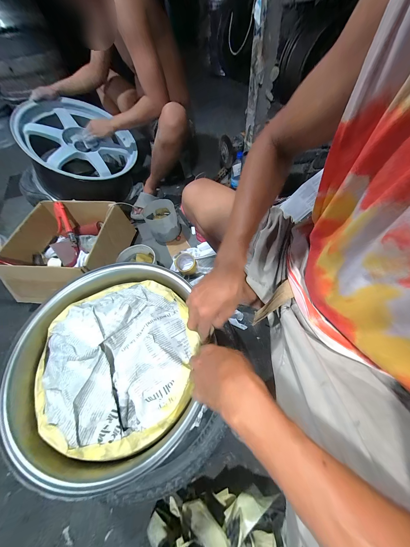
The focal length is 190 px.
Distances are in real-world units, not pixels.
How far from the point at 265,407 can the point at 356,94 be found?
0.296m

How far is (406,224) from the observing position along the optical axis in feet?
0.493

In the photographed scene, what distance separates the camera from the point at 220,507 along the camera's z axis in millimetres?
445

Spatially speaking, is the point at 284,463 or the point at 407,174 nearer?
the point at 407,174

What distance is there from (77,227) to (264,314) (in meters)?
0.964

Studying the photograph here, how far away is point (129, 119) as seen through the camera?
0.867 meters

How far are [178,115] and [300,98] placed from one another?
65.4 centimetres

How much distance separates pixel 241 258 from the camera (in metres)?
0.312

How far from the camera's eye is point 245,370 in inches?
8.80

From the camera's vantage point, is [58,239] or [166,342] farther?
[58,239]

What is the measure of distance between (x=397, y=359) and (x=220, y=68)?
2.688 m

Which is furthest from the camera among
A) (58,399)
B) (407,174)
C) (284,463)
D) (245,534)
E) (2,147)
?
(2,147)

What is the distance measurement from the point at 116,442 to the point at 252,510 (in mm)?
333

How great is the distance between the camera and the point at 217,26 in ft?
4.865

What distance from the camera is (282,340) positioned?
1.272ft

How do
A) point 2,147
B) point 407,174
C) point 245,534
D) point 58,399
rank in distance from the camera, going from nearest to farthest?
point 407,174, point 58,399, point 245,534, point 2,147

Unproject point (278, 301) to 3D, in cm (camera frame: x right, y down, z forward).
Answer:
(14.9, 5.7, 38.6)

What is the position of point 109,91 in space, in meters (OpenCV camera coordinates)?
(-0.558, -1.064, 1.120)

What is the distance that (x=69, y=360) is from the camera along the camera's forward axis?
0.360 m

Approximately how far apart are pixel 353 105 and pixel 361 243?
0.126 meters

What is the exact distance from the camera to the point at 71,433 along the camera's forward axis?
31.3 cm

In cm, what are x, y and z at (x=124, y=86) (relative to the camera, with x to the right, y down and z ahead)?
(-46.8, -108.8, 111.4)

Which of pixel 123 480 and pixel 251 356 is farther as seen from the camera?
pixel 251 356
